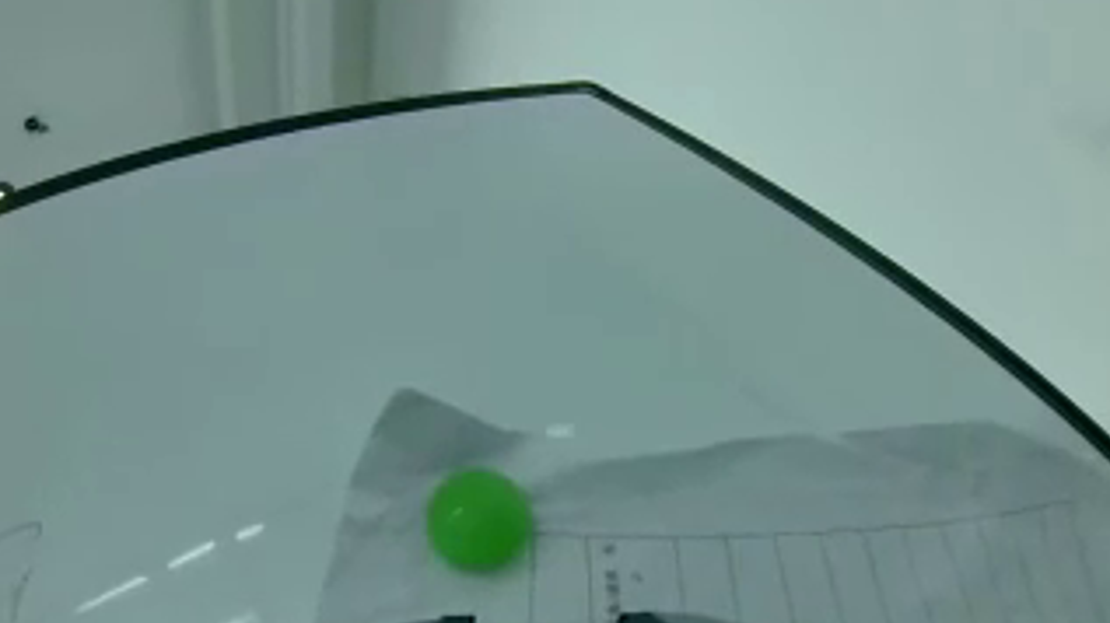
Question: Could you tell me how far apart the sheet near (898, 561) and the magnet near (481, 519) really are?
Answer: Around 13.6 cm, point to point.

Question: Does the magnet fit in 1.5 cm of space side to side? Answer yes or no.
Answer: no

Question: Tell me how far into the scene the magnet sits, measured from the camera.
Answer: Looks like 14.5 cm.

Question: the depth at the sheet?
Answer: It's 15.1 cm away.

